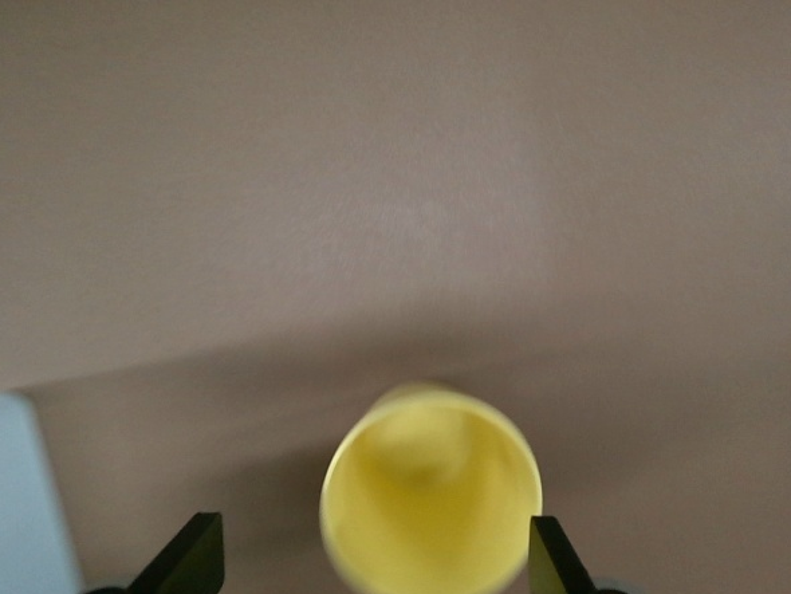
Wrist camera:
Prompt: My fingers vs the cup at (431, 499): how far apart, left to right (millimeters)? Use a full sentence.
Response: To line the gripper up with the cup at (431, 499), it needs to move 20 millimeters right.

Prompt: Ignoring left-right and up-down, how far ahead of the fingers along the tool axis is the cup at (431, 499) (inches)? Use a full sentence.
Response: Measured along the approach axis, the fingertips are short of the cup at (431, 499) by 3 inches.

